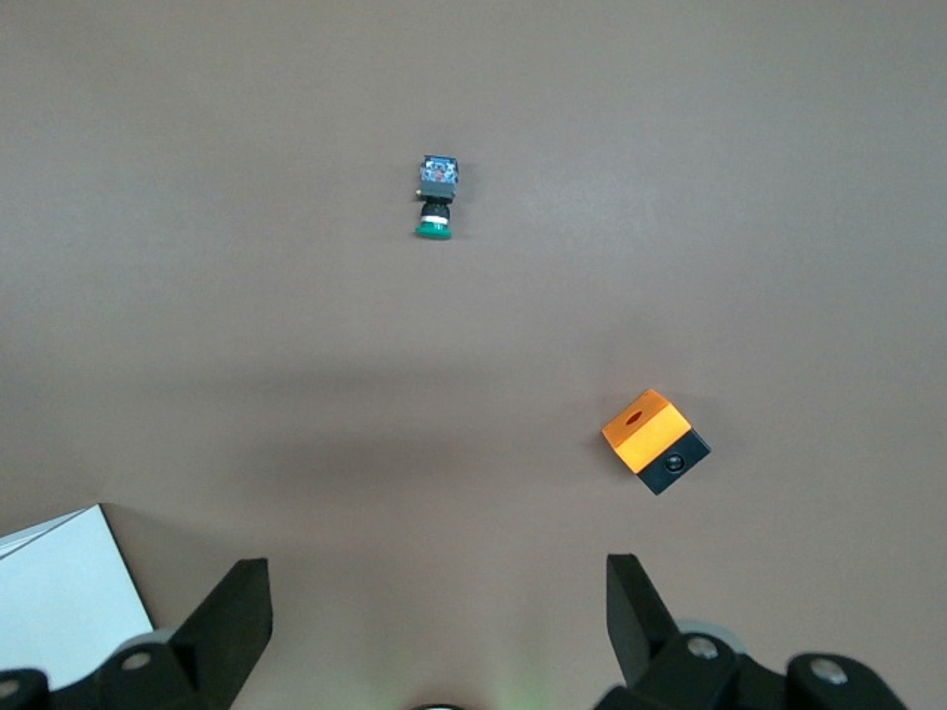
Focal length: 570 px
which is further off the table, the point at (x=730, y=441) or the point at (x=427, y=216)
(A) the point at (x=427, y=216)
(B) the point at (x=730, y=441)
A
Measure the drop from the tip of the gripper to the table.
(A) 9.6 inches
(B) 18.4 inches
B
